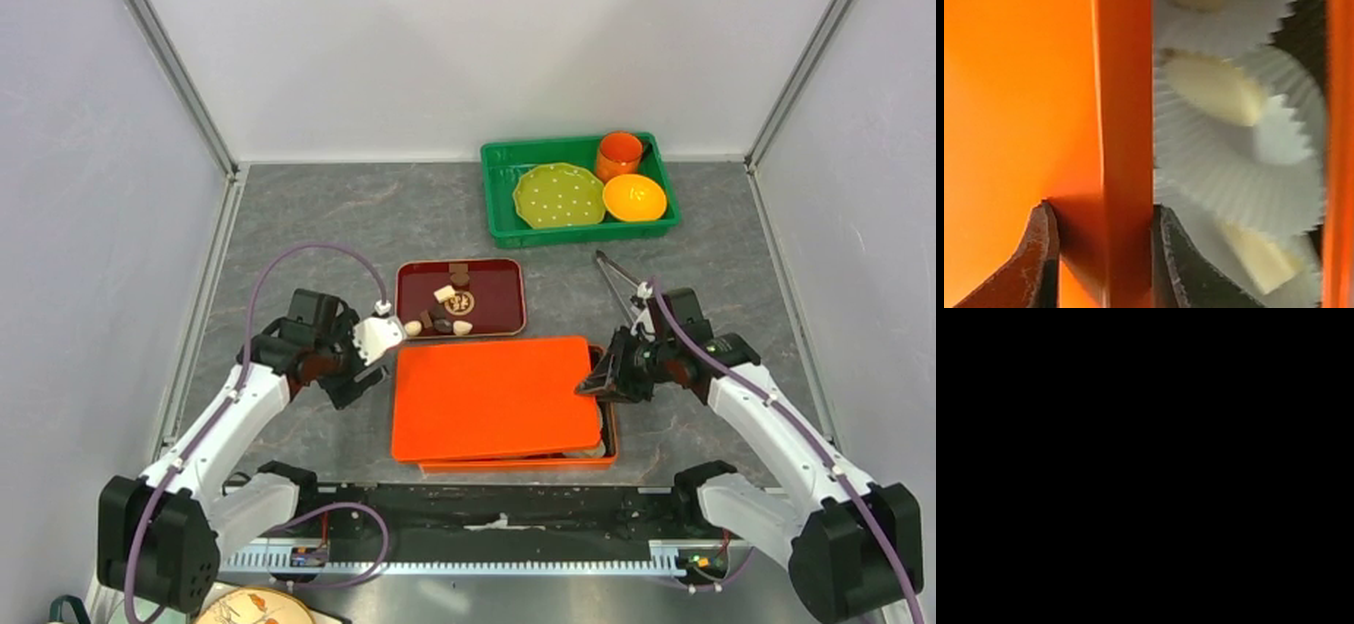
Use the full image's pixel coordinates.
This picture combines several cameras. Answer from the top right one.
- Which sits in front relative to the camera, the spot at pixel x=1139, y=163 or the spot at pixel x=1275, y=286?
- The spot at pixel x=1139, y=163
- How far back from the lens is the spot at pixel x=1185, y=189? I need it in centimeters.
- 21.4 cm
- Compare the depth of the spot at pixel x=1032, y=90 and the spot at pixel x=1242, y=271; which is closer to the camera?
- The spot at pixel x=1032, y=90
